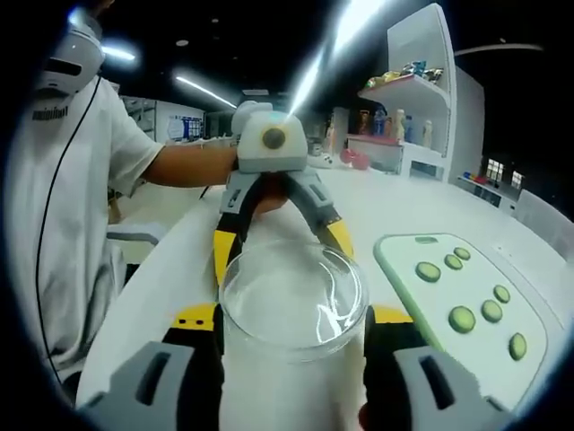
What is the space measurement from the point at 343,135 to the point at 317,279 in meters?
6.778

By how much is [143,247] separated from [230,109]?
23.290 ft

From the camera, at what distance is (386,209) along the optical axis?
352 mm

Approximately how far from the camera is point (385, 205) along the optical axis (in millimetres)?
376

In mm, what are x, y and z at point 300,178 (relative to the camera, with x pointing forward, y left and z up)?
(207, -4, 42)

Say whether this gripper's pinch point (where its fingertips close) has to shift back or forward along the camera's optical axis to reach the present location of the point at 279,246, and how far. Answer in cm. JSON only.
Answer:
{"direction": "forward", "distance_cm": 2.9}

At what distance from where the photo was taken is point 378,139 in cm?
87.8

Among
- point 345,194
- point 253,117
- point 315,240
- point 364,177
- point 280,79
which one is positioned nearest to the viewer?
point 253,117

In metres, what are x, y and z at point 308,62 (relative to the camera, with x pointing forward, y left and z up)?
(3.182, -0.270, 3.405)

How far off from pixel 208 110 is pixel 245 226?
7567 mm

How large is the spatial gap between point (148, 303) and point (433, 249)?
1.101 ft

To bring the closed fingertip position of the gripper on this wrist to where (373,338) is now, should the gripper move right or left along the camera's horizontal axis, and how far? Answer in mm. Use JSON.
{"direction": "right", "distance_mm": 24}

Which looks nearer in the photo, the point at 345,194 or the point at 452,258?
the point at 452,258

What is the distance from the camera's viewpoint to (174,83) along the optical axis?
3412mm

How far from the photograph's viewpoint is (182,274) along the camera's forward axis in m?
0.156

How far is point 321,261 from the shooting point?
0.153 meters

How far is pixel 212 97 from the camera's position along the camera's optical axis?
15.926 feet

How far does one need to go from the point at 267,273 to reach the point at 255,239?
87mm

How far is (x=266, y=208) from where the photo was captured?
23.9cm

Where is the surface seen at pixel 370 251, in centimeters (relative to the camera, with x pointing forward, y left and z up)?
(21.6, -9.0, -4.4)

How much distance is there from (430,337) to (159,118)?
6.369 metres

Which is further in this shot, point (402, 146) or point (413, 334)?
point (402, 146)

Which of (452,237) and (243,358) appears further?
(452,237)

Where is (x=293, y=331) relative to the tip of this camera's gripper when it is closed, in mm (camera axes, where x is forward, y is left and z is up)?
(-21, 13, -20)

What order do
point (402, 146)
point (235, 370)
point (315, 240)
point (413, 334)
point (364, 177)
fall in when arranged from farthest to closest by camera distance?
1. point (402, 146)
2. point (364, 177)
3. point (315, 240)
4. point (235, 370)
5. point (413, 334)

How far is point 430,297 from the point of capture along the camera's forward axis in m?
0.133

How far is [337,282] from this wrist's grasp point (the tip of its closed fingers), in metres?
0.022
